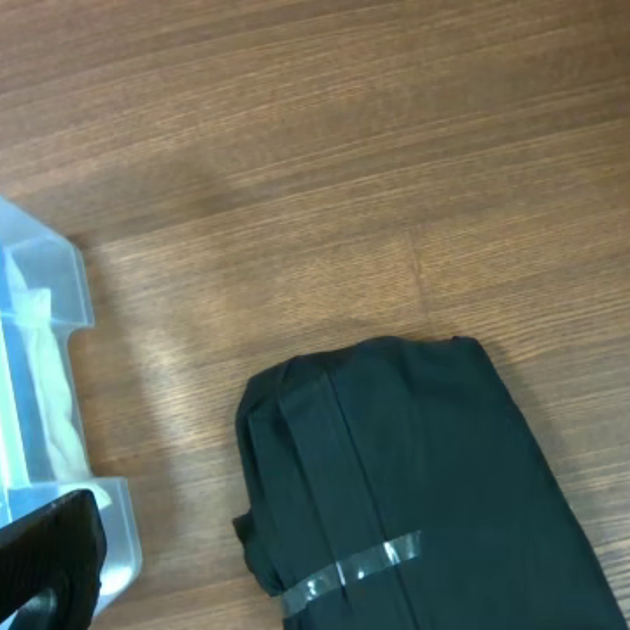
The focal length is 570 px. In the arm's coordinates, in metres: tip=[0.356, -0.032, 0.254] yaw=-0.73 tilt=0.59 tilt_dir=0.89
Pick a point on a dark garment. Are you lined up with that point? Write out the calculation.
Dark garment: at (387, 445)
Where the gripper would land: (404, 439)
Gap right in the picture ≈ -0.009 m
Gap up in the picture ≈ -0.004 m
Picture right, in the arm's axes = (cos(yaw), sin(yaw)) = (cos(-0.73), sin(-0.73)) = (0.745, -0.667)
Picture up, in the arm's axes = (-sin(yaw), cos(yaw)) = (0.667, 0.745)
Move = gap right × picture right + gap up × picture up = -0.009 × (0.745, -0.667) + (-0.004) × (0.667, 0.745) = (-0.009, 0.003) m
New position = tip + move = (0.356, -0.032) + (-0.009, 0.003) = (0.347, -0.029) m
Distance to move = √((-0.009)² + 0.003²) = 0.009 m
Lined up (within 0.02 m)? 0.009 < 0.02, so yes
